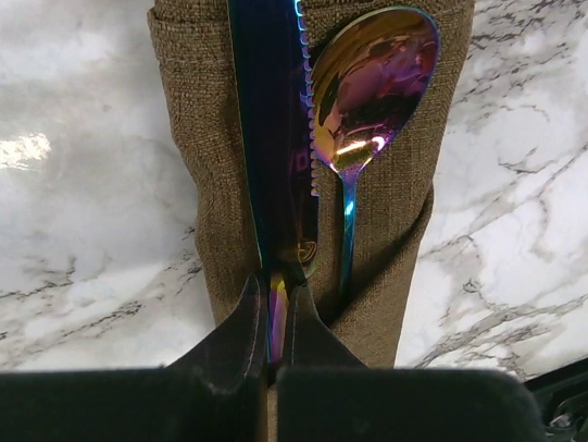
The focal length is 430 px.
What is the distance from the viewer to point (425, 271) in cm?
21.0

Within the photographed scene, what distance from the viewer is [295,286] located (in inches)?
5.35

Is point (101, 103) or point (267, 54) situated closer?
point (267, 54)

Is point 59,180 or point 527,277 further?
point 527,277

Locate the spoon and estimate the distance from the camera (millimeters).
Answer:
(373, 77), 121 millimeters

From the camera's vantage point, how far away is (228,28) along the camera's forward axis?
0.345 feet

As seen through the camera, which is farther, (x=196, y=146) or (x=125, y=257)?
(x=125, y=257)

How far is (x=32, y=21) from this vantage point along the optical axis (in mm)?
113

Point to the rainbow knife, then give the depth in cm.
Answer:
[270,105], 10.9 cm

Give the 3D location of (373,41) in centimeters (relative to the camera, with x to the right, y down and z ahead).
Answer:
(2.1, -4.8, 11.5)

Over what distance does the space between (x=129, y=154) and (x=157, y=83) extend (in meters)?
0.024

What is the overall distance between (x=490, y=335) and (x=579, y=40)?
0.564ft

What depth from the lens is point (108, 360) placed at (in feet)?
0.582

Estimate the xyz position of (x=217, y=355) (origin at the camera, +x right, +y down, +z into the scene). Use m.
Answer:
(-0.015, 0.027, 0.084)

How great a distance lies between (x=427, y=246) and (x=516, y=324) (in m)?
0.115

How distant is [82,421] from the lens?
3.1 cm

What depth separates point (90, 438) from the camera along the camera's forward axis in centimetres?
3.0

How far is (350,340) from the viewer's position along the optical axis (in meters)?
0.173

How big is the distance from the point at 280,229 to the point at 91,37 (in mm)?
74
